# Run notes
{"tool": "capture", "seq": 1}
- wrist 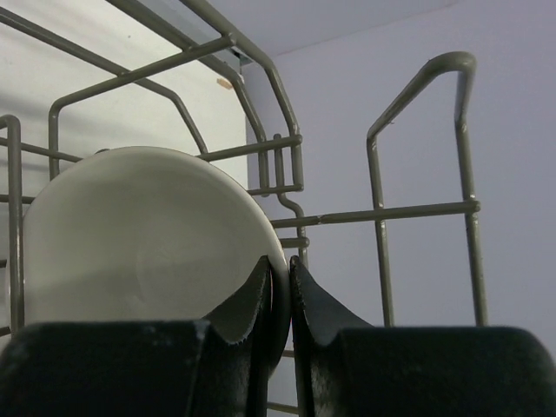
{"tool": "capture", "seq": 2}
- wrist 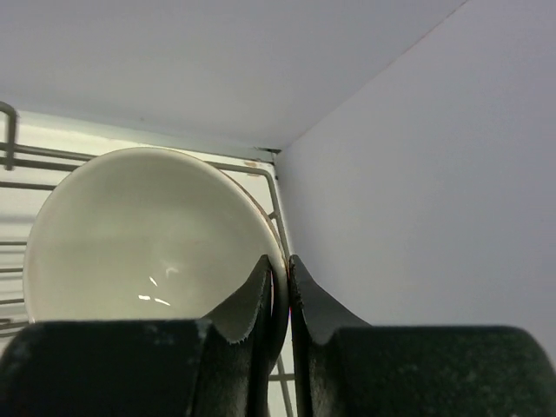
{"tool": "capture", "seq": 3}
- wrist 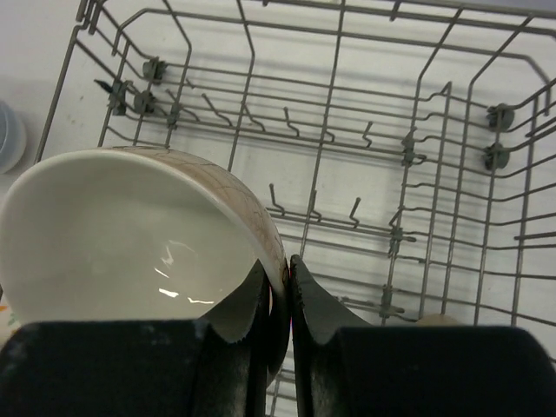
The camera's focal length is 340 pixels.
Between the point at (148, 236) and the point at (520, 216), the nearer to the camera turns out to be the point at (148, 236).
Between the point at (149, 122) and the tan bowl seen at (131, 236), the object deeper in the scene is the point at (149, 122).
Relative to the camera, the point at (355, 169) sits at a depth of 44 cm.
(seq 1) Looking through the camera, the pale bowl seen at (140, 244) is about 17 cm away.
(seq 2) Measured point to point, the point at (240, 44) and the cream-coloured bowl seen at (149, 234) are 30 cm apart.
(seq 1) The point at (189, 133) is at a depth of 33 cm.
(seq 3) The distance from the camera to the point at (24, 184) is 12 cm.
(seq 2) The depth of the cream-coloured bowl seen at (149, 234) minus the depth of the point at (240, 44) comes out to -22 cm.
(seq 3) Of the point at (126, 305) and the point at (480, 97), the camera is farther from the point at (480, 97).
